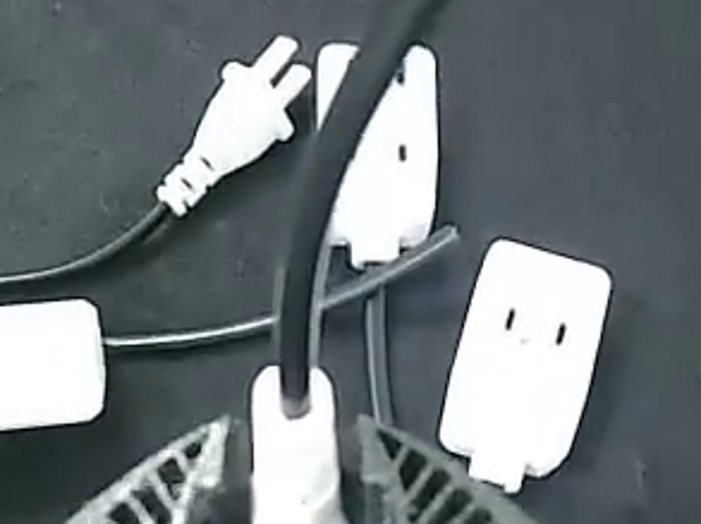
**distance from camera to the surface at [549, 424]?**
~0.237 m.

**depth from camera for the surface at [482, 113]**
~0.293 m.

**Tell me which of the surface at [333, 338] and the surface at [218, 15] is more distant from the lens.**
The surface at [218, 15].

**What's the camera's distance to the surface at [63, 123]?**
~0.289 m.

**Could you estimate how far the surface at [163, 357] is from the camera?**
~0.261 m.

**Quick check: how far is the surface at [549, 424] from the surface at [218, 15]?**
~0.148 m.

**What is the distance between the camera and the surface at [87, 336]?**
~0.241 m.

